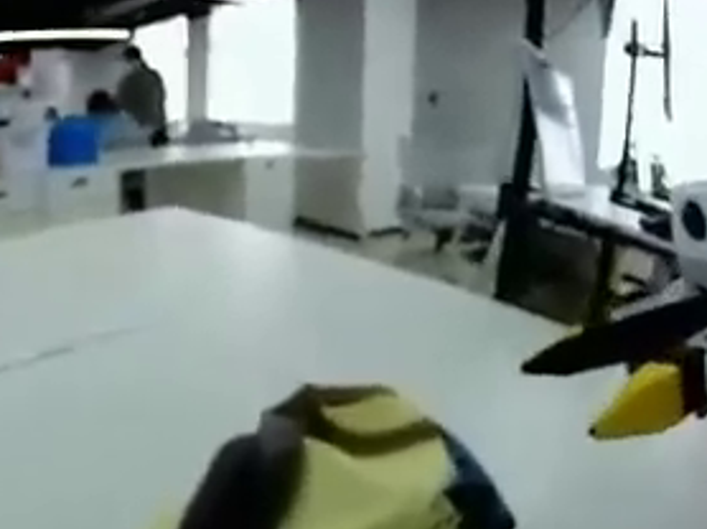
Nearer to camera: the point at (x=207, y=202), or the point at (x=431, y=97)?
Answer:
The point at (x=207, y=202).
What distance is the point at (x=560, y=192) from the camera at?
Answer:
Approximately 0.82 m.
What's farther from the viewpoint: the point at (x=128, y=136) or the point at (x=553, y=298)?
Answer:
The point at (x=128, y=136).
Estimate the distance from the camera to the point at (x=283, y=97).
Answer:
Approximately 5.38 m.
Estimate how far from the lens the point at (x=166, y=13) is.
Answer:
Approximately 6.22 m.
How far are the point at (x=283, y=97) and the point at (x=560, y=192) from each other?
Answer:
Approximately 4.94 m.
